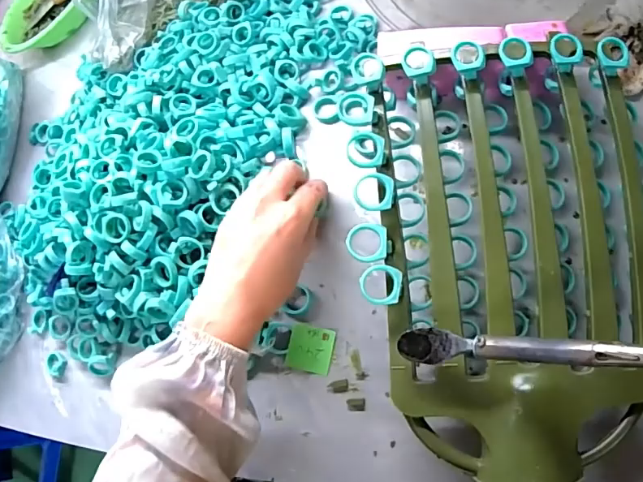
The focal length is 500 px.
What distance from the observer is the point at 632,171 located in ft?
1.059

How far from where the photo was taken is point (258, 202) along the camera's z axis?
1.218ft

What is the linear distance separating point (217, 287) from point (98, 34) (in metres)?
0.402

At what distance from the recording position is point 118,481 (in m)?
0.294

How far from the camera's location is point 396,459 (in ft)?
1.251

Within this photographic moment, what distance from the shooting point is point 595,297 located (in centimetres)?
31.0

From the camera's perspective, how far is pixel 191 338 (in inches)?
13.10

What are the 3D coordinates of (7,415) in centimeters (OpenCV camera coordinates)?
(-40.6, 20.4, 52.0)

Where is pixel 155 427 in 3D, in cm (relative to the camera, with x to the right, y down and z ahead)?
(-11.3, 12.2, 30.7)

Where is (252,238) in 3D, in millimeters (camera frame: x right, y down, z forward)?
(-49, -2, 358)

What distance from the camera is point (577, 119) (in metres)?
0.338

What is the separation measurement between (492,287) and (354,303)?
129mm

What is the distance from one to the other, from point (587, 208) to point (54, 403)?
57.3 cm

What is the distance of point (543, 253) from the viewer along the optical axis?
1.073 ft

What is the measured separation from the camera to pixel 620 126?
0.326 metres
